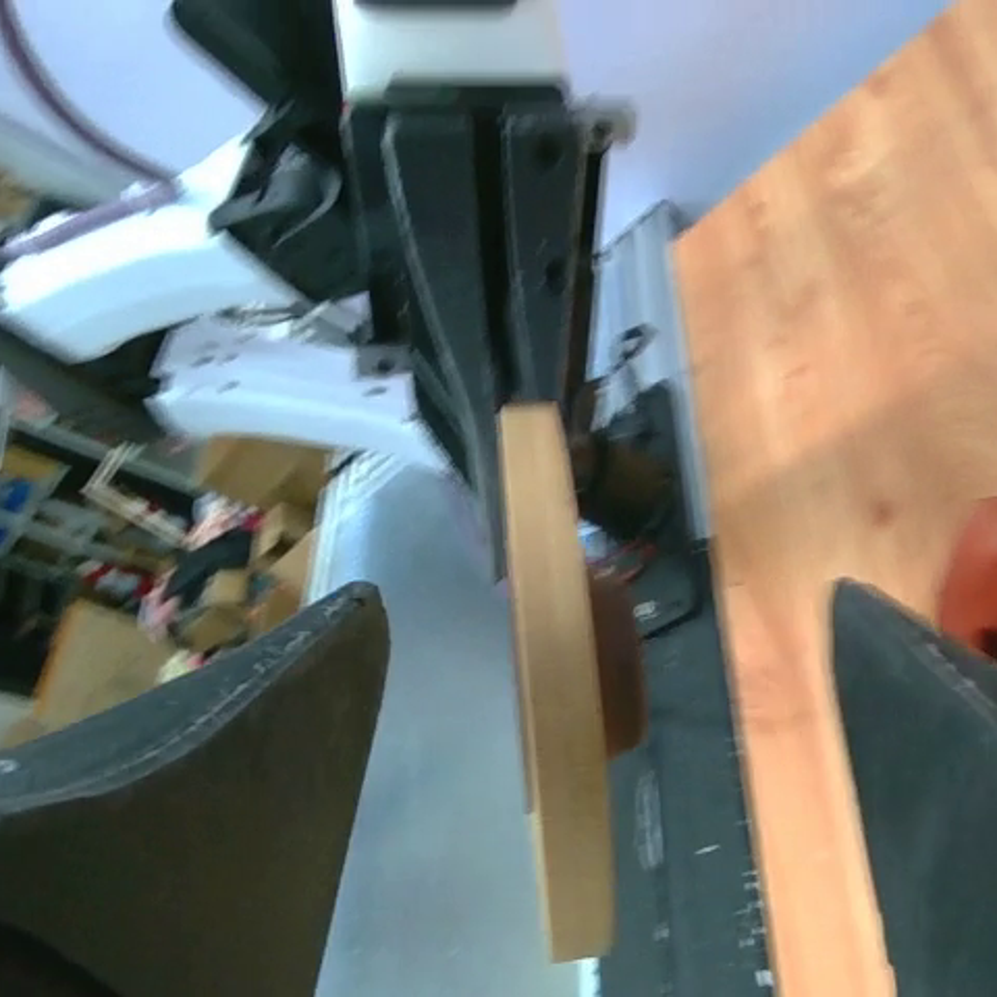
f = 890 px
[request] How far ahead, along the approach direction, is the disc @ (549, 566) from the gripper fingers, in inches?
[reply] 0.2
